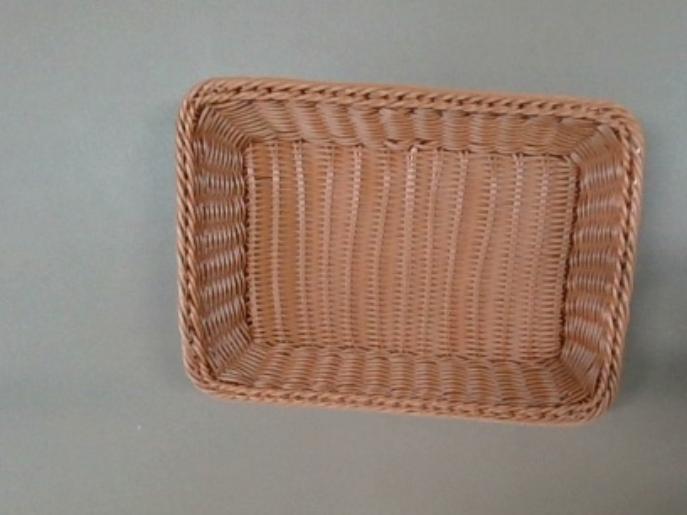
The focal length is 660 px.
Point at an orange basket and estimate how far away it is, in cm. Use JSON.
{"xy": [396, 249], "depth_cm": 54.9}
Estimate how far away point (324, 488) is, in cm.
60.0
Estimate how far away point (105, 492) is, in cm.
60.8
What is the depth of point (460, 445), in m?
0.587
